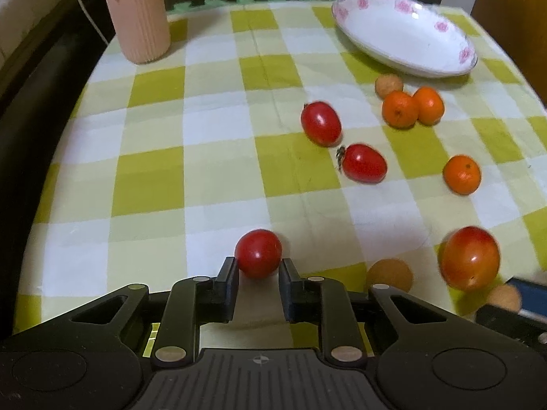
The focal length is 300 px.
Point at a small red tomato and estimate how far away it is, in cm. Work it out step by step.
Pixel: (258, 253)
Edges: (258, 229), (258, 279)
Size in the image = 279 − 229 = 50 px
True size ≈ 2.6 cm
Distance = focal length × true size ÷ size in the image = 300 × 2.6 ÷ 50 = 15.6 cm
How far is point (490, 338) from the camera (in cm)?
5.4
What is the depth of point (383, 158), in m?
0.204
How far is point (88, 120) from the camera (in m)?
0.248
